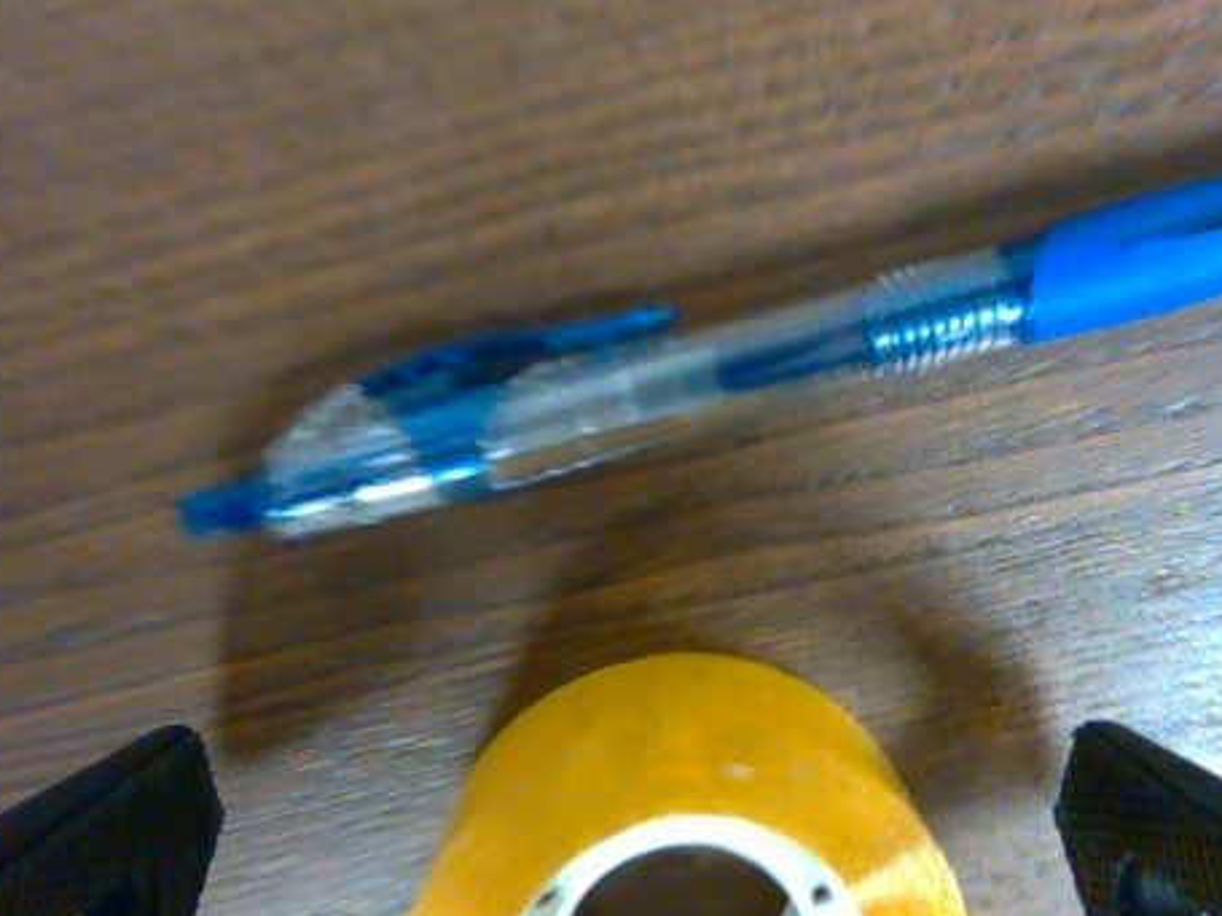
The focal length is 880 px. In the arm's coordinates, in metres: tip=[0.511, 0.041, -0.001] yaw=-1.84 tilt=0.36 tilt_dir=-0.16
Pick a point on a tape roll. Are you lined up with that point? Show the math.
Tape roll: at (686, 753)
Going straight down, the gripper lands at: (640, 770)
Error right in the image ≈ 0.004 m
Error up in the image ≈ 0.006 m
Image right, in the arm's axes = (cos(yaw), sin(yaw)) = (cos(-1.84), sin(-1.84)) = (-0.266, -0.964)
Image up, in the arm's axes = (-sin(yaw), cos(yaw)) = (0.964, -0.266)
Move = error right × image right + error up × image up = 0.004 × (-0.266, -0.964) + 0.006 × (0.964, -0.266) = (0.005, -0.005) m
New position = tip + move = (0.511, 0.041) + (0.005, -0.005) = (0.516, 0.036) m
Length of the move = √(0.005² + (-0.005)²) = 0.007 m
Lined up (within 0.02 m)? 0.007 < 0.02, so yes
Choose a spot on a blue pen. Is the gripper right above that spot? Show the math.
Blue pen: at (519, 406)
Going straight down, the gripper lands at: (640, 770)
Error right in the image ≈ -0.013 m
Error up in the image ≈ 0.039 m
Image right, in the arm's axes = (cos(yaw), sin(yaw)) = (cos(-1.84), sin(-1.84)) = (-0.266, -0.964)
Image up, in the arm's axes = (-sin(yaw), cos(yaw)) = (0.964, -0.266)
Move = error right × image right + error up × image up = -0.013 × (-0.266, -0.964) + 0.039 × (0.964, -0.266) = (0.041, 0.002) m
New position = tip + move = (0.511, 0.041) + (0.041, 0.002) = (0.552, 0.043) m
Length of the move = √(0.041² + 0.002²) = 0.041 m
Lined up (within 0.02 m)? 0.041 ≥ 0.02, so no
